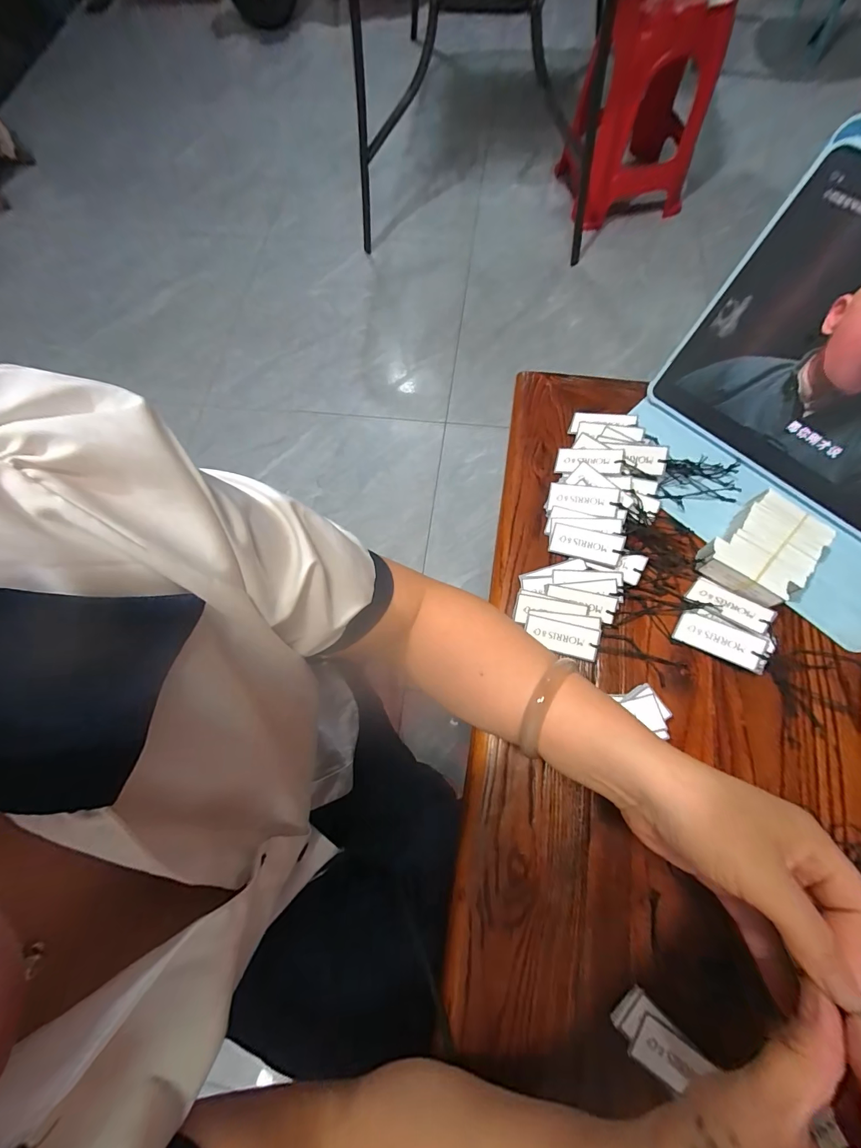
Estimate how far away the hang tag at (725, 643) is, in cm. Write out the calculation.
Endpoints: (676, 623), (767, 659)
Real size ≈ 7.5 cm
Size in pixels = √((767 − 676)² + (659 − 623)²) = 98 px
Focal length ≈ 400 px
Depth = focal length × real size / size in pixels = 400 × 7.5 / 98 = 30.6 cm
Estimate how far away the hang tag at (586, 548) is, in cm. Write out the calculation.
Endpoints: (549, 538), (620, 552)
Real size ≈ 6.2 cm
Size in pixels = √((620 − 549)² + (552 − 538)²) = 72 px
Depth = focal length × real size / size in pixels = 400 × 6.2 / 72 = 34.4 cm
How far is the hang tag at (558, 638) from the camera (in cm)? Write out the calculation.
Endpoints: (525, 628), (597, 648)
Real size ≈ 6.0 cm
Size in pixels = √((597 − 525)² + (648 − 628)²) = 75 px
Depth = focal length × real size / size in pixels = 400 × 6.0 / 75 = 32.0 cm
